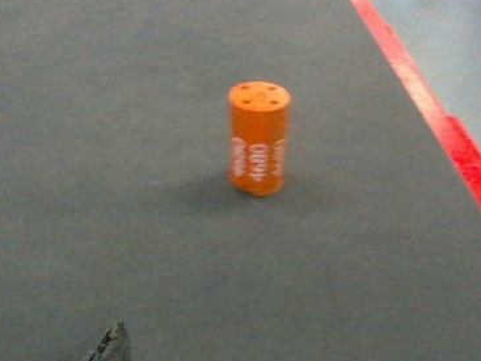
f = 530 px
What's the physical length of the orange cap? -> approx. 9.0 centimeters
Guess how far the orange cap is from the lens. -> approx. 39.7 centimeters
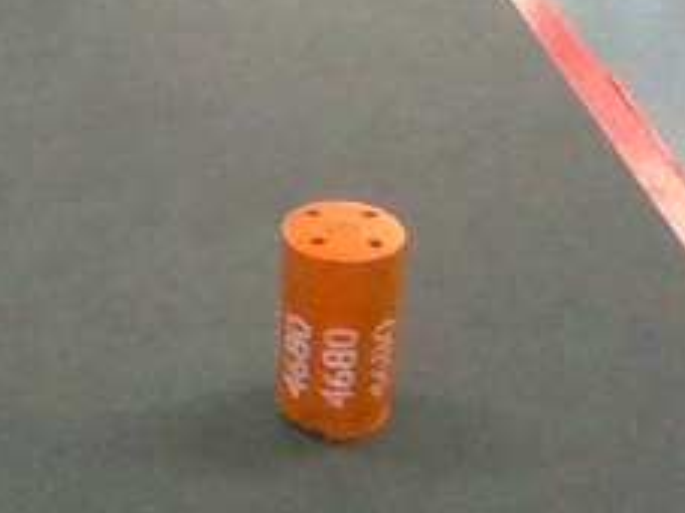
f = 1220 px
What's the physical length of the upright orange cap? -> approx. 9.2 centimeters
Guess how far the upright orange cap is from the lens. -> approx. 43.8 centimeters
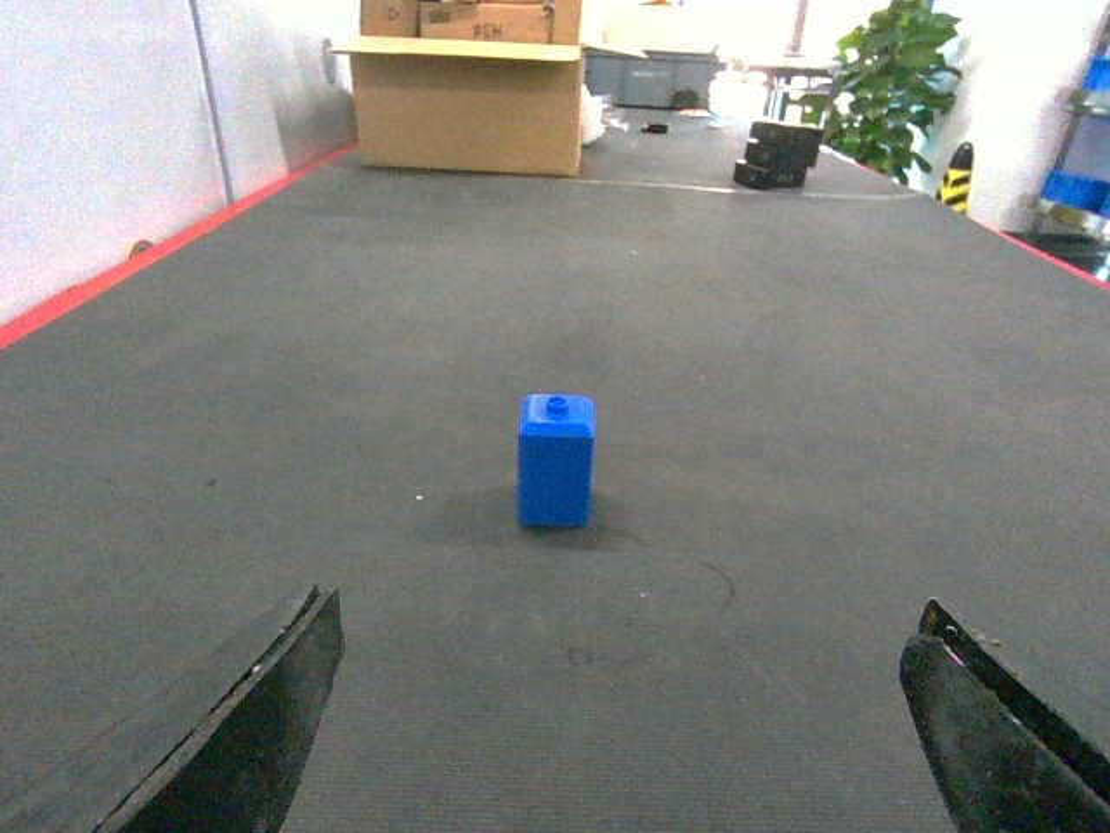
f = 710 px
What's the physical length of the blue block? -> approx. 8.4 centimeters
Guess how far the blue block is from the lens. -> approx. 42.4 centimeters
